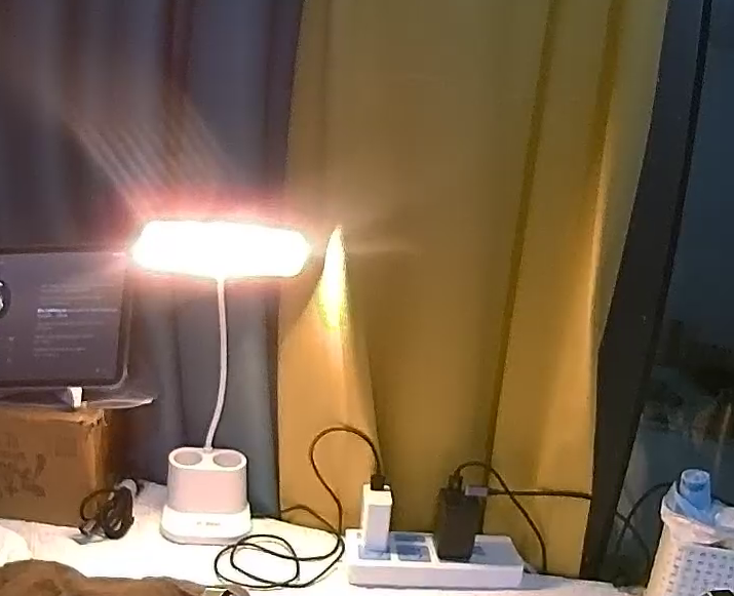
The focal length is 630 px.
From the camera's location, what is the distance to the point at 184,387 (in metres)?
0.704

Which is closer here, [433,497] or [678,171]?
[678,171]

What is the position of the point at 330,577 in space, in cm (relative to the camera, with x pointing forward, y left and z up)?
(60.0, 4.4, -28.2)

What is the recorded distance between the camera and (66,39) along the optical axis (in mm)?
684

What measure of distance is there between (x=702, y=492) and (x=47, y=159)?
2.750ft

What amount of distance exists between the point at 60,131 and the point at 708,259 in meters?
0.772

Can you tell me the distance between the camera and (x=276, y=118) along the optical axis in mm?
614

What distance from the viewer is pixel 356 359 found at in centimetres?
61.3

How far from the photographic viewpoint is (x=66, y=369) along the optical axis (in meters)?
0.639

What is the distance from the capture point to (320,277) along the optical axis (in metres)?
0.608

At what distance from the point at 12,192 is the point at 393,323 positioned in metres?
0.543

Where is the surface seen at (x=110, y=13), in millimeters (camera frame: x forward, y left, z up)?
(644, 305, 342)

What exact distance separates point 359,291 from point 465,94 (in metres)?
0.211

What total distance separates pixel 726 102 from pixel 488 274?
12.85 inches

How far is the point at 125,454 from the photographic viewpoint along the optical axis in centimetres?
73.0

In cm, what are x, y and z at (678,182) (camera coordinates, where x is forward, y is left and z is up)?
(58.9, -31.2, 13.2)

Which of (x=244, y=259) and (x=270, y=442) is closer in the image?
(x=244, y=259)

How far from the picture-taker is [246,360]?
2.190 feet

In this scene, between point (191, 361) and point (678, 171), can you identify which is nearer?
point (678, 171)

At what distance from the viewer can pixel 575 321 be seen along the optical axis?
54.5cm

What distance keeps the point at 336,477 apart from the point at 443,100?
40.7 cm
